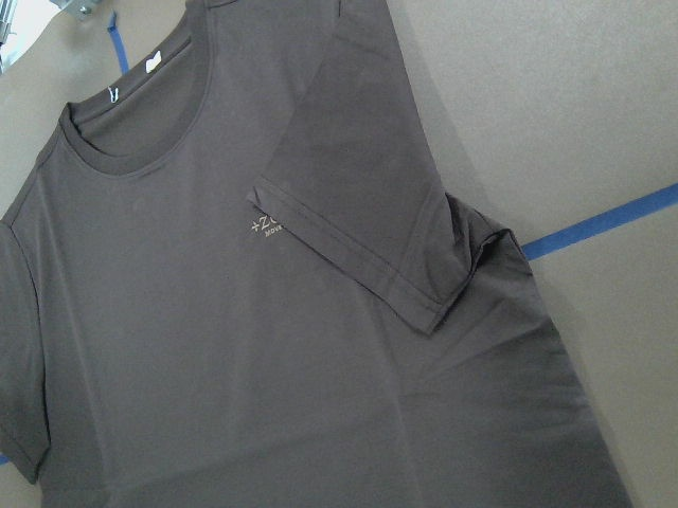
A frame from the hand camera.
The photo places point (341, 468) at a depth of 33.0 centimeters.
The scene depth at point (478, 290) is 29.6 centimeters.
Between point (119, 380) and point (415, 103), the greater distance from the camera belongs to point (119, 380).
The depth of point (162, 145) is 42.4 centimeters.
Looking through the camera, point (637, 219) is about 26.6 centimeters away.
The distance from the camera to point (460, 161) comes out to 31.1 centimeters.
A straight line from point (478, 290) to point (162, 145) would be 29.3 centimeters long.
